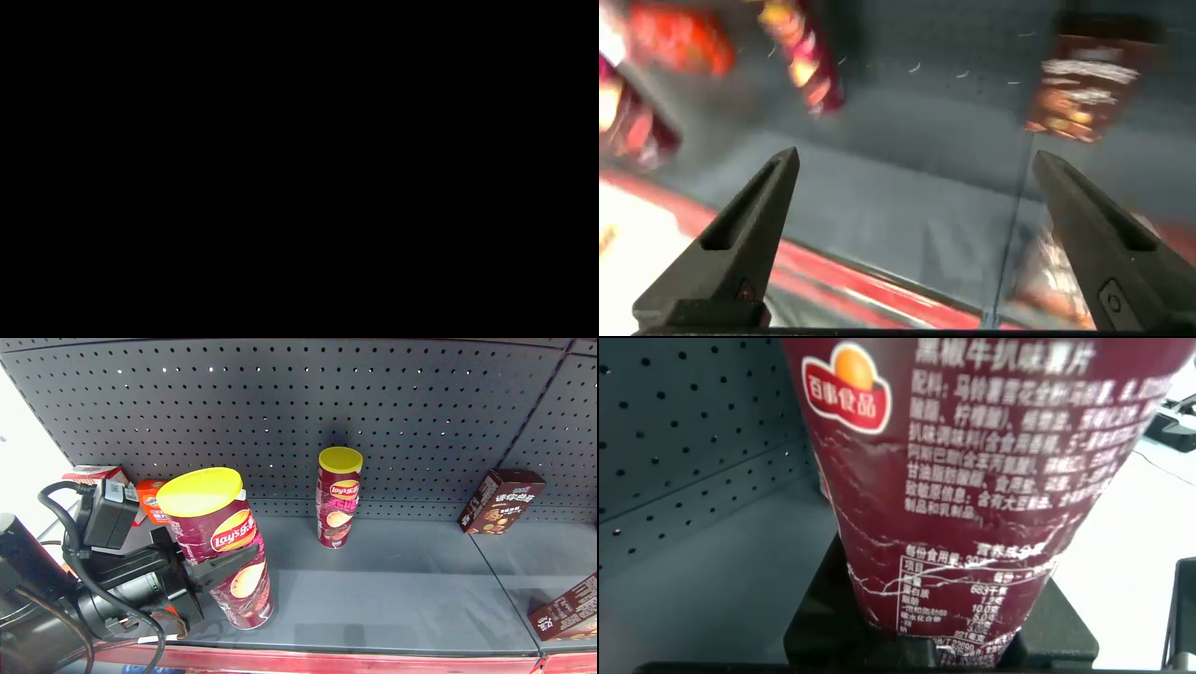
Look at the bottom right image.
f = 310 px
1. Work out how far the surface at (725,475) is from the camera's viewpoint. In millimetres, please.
about 310 mm
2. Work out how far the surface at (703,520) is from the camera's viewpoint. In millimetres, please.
about 315 mm
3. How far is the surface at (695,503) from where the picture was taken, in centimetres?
about 29.9 cm
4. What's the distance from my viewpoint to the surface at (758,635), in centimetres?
about 25.1 cm
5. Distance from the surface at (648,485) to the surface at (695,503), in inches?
about 1.8 in
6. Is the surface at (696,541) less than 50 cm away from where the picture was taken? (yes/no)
yes
